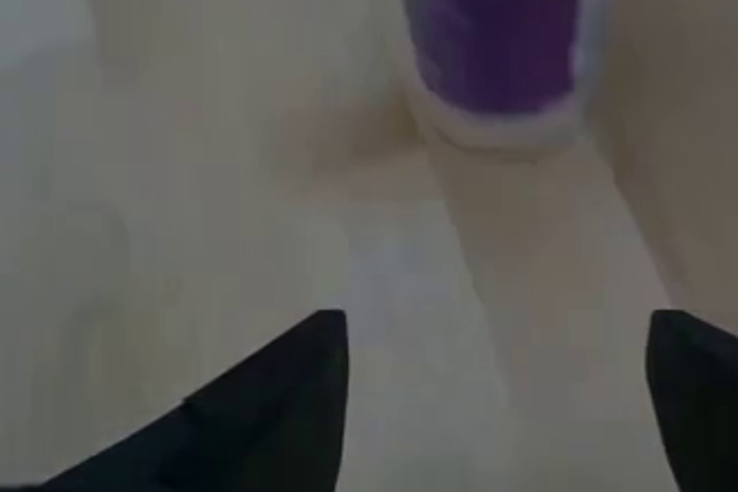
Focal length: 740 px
Check whether the end effector's approach axis comes within 2.1 cm of the purple label. Answer yes or no.
=> No
How far away from the viewer does the purple label sit? Report lengths in cm.
=> 14.2 cm
